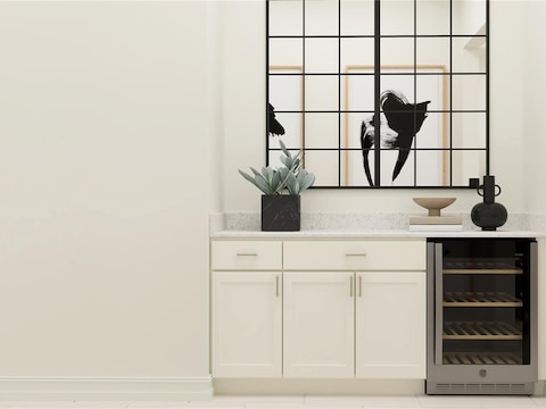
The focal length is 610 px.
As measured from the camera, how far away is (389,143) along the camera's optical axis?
146 inches

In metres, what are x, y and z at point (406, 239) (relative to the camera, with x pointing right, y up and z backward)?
(0.70, -0.18, -3.19)

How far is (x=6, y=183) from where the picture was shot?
128 inches

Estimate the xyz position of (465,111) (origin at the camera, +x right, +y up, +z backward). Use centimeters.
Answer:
(118, 57, -368)

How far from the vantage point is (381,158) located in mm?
3719

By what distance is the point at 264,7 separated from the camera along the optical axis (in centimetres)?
373

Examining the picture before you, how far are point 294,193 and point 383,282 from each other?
2.32 feet

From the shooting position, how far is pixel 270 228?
3417 mm

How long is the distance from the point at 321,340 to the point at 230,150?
127 cm

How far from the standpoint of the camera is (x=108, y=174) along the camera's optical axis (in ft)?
10.6

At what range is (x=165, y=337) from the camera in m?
3.21

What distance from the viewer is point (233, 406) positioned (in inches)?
123

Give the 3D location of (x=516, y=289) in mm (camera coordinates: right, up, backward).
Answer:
(1294, -450, -3184)

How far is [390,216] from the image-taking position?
3.68 metres

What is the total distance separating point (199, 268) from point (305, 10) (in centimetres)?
172

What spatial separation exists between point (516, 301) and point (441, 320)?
0.42 m

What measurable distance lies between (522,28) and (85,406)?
324 cm

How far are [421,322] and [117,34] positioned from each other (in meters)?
2.17
